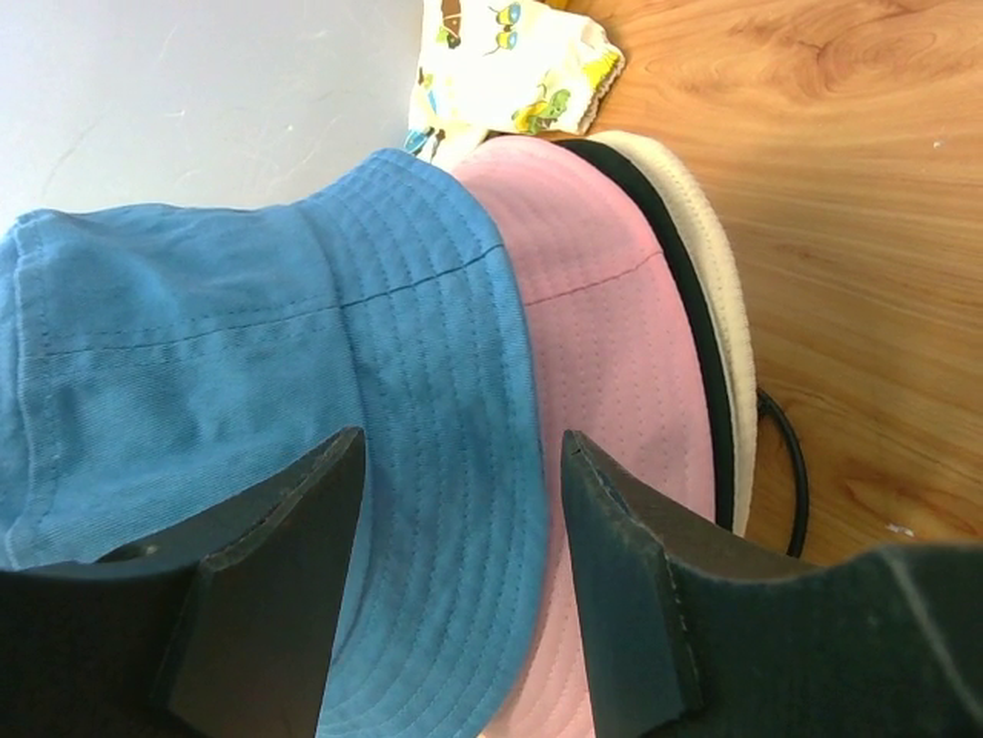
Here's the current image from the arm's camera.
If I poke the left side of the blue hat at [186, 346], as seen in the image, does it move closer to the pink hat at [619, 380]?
yes

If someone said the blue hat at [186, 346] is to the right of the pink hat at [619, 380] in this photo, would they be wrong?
yes

